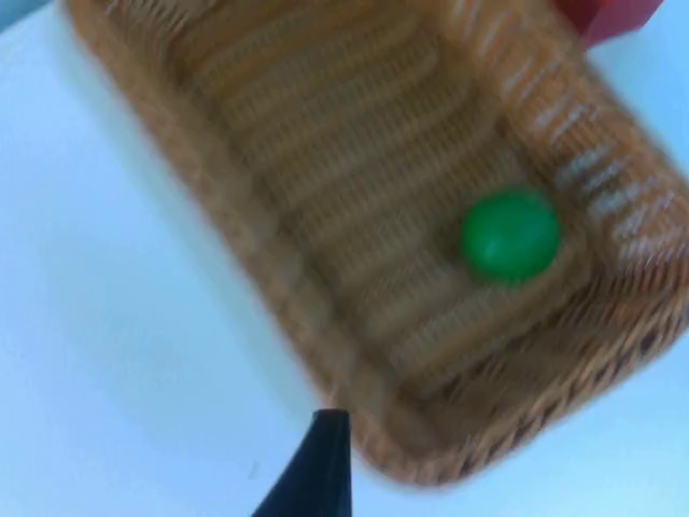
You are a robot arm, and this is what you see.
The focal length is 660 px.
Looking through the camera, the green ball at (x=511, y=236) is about 0.33 m away.
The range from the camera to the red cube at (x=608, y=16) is 0.34 m.
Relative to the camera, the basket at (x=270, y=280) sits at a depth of 0.27 m.
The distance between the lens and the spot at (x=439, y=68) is 0.36 m.
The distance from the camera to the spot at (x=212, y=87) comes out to 0.35 m.
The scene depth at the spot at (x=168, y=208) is 0.35 m.
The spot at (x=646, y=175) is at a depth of 0.30 m.
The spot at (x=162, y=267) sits 0.34 m from the camera.
